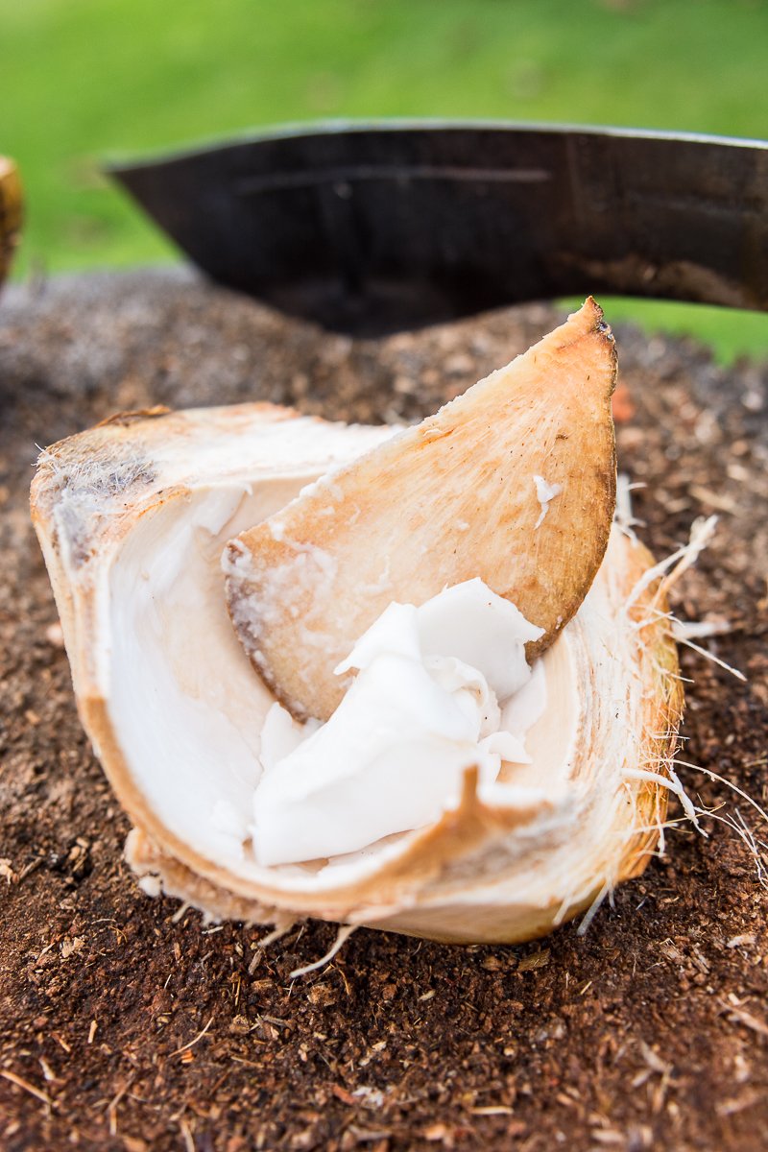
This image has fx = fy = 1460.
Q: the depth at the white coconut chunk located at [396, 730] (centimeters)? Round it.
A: 29 centimeters
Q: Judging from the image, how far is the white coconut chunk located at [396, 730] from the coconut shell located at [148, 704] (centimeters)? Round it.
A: 5 centimeters
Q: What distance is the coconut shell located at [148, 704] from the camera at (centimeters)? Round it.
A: 30 centimeters
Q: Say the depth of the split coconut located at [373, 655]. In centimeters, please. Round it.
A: 31 centimeters
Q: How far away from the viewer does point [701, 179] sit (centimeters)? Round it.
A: 40 centimeters
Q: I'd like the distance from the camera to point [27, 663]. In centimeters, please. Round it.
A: 41 centimeters
